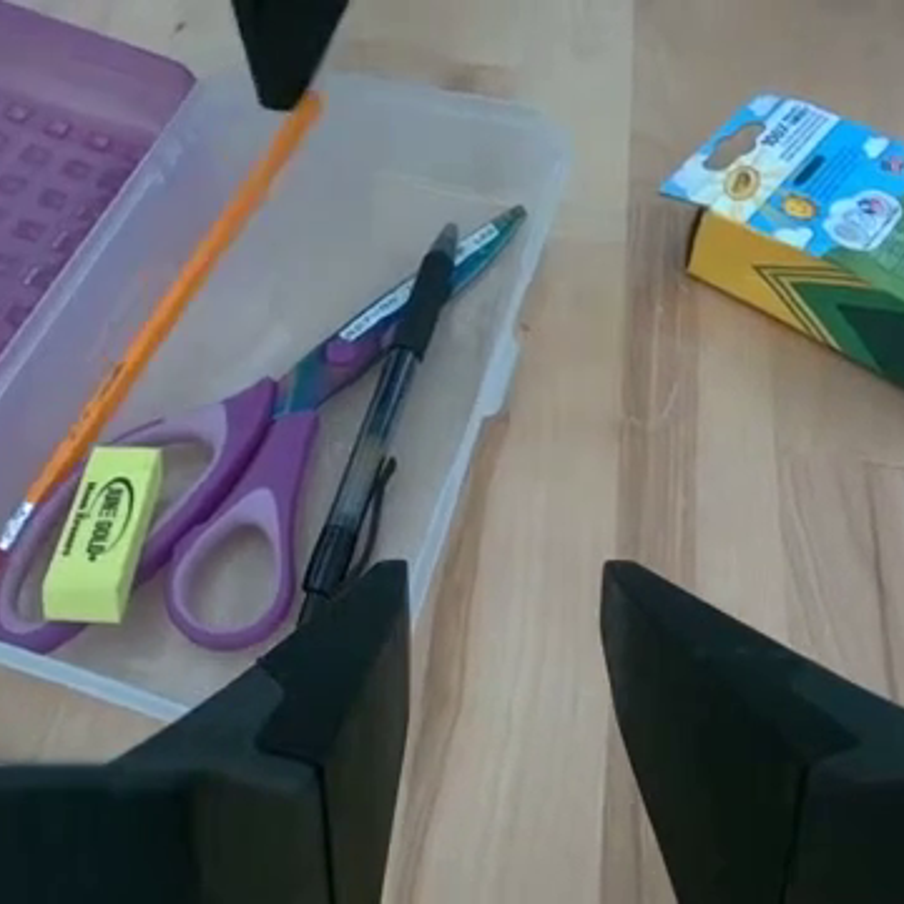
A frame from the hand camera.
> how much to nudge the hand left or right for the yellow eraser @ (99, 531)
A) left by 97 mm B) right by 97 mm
A
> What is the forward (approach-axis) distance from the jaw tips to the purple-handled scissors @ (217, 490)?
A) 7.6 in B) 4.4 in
B
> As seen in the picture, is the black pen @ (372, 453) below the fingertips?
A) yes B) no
B
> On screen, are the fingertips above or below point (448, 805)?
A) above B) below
A
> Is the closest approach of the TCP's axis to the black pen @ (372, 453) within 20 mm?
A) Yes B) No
B
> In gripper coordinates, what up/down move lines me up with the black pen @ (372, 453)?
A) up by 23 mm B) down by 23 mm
B
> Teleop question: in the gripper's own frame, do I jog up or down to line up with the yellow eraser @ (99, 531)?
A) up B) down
B
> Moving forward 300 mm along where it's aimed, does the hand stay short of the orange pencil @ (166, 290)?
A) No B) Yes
A
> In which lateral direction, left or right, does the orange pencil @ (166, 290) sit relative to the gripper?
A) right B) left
B
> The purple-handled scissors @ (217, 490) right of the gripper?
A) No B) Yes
A
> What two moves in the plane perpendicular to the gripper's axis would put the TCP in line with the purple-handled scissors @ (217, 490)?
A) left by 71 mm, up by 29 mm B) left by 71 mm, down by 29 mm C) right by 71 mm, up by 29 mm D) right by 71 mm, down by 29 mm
B
